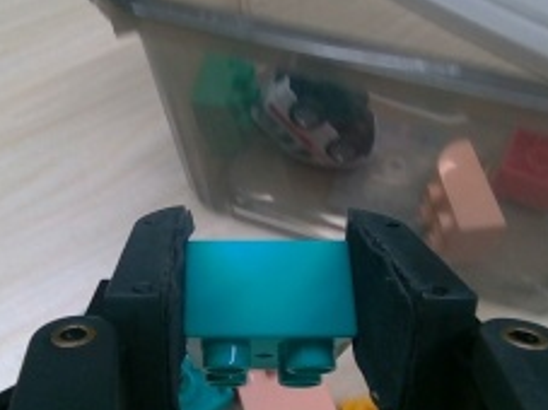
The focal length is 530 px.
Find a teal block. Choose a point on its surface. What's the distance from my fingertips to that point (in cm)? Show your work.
Where the fingertips would meet: at (266, 261), depth ≈ 11.4 cm
Teal block: at (269, 317), depth ≈ 9.2 cm
Ahead = object depth − fingertip depth = 9.2 − 11.4 = -2.2 cm
Right of the fingertips ≈ -0.1 cm
Down from the fingertips ≈ 0.8 cm
Distance = √(ahead² + right² + down²) = √((-2.2)² + (-0.1)² + 0.8²) = 2.3 cm
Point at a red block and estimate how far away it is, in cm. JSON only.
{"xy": [539, 153], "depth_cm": 16.1}
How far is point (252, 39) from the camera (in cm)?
14.7
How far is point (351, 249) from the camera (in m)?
0.10
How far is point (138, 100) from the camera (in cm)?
32.3
